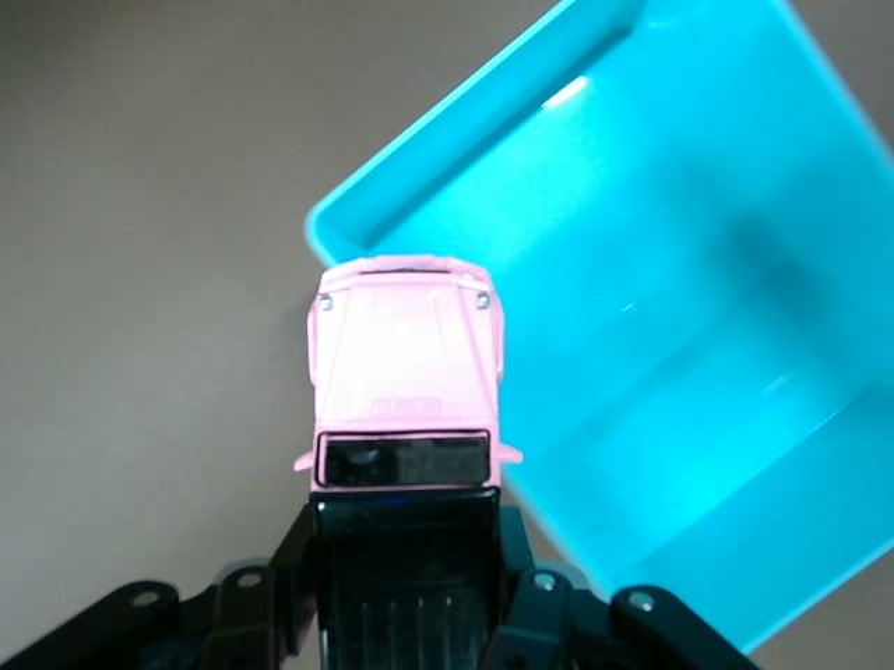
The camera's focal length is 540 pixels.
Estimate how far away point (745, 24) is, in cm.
24.7
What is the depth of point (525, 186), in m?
0.34
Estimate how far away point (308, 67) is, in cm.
32.2
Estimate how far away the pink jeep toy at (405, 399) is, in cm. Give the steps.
True span ~ 6.7 cm
Opposite edges: (400, 255), (408, 485)
Apparent span = sqrt((408 - 400)**2 + (485 - 255)**2) = 230 px
Distance from the camera = focal length * true span / apparent span = 540 * 6.7 / 230 = 15.7 cm
